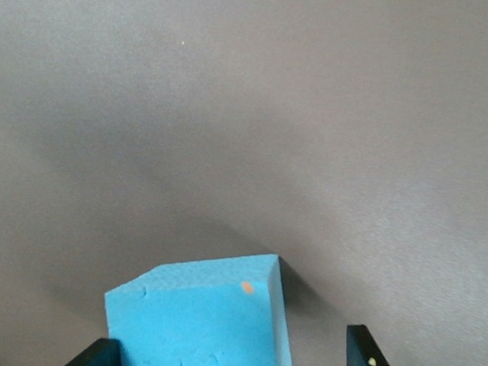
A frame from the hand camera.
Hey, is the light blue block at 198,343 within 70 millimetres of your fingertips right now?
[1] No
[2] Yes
2
